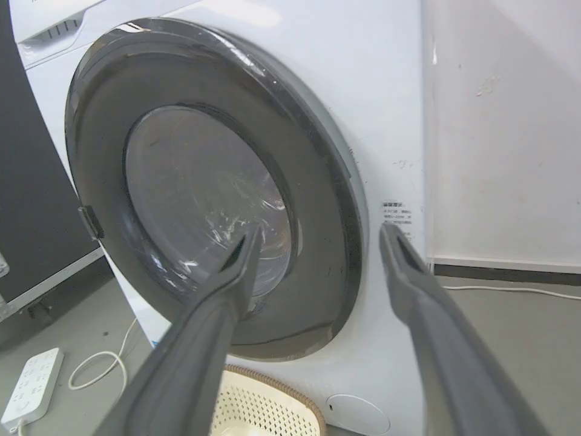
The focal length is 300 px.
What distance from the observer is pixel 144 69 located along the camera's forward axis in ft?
1.147

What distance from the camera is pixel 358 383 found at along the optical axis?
0.471 meters

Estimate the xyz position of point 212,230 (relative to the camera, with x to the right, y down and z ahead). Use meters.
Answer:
(-0.130, 0.021, 0.510)

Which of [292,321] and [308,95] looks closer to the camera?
[308,95]

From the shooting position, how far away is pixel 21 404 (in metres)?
0.773

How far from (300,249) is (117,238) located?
0.360 meters

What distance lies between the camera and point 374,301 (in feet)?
1.255

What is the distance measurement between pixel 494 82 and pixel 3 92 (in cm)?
140.5

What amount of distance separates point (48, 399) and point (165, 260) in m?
0.637

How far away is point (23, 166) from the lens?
998 millimetres

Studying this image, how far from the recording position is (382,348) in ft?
1.360

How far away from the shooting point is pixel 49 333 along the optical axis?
1.083 m

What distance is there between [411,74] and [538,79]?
2.001 feet

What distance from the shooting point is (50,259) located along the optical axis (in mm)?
1083

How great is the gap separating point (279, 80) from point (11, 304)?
3.938 feet

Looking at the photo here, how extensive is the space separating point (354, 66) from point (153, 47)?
218 mm

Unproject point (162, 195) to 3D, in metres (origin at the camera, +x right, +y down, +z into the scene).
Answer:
(-0.214, -0.037, 0.512)

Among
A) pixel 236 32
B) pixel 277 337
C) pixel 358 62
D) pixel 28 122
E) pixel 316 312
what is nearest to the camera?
pixel 358 62

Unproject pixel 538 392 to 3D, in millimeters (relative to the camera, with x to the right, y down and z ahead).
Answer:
(502, 355, 544)

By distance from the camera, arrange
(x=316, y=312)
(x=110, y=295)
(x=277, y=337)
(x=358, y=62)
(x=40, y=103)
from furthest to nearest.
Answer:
(x=110, y=295) → (x=40, y=103) → (x=277, y=337) → (x=316, y=312) → (x=358, y=62)

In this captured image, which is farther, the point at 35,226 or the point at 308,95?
the point at 35,226

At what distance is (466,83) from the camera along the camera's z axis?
0.684 meters
